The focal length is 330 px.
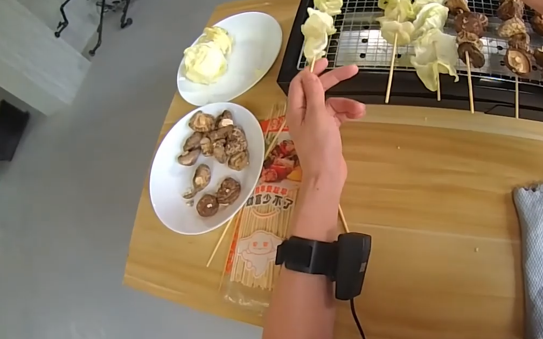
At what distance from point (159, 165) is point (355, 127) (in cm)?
30.8

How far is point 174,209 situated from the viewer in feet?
1.621

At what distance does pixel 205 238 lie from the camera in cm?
46.4

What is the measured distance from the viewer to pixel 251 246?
0.419 meters

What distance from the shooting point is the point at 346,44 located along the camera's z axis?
0.545 meters

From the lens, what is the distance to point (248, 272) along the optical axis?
16.25 inches

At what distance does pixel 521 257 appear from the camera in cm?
29.2

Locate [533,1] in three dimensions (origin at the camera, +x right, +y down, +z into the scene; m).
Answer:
(0.193, -0.146, 0.176)

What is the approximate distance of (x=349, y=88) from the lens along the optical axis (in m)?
0.506

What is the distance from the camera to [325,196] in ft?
1.115

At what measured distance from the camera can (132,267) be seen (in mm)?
514

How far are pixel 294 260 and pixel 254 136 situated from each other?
197 mm

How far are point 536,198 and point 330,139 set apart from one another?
0.261m

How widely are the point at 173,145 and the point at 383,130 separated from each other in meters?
0.322

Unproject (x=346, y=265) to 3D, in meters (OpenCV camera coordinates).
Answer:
(0.075, 0.098, 0.324)

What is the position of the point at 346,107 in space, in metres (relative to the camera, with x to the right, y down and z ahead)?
(0.086, -0.075, 0.380)
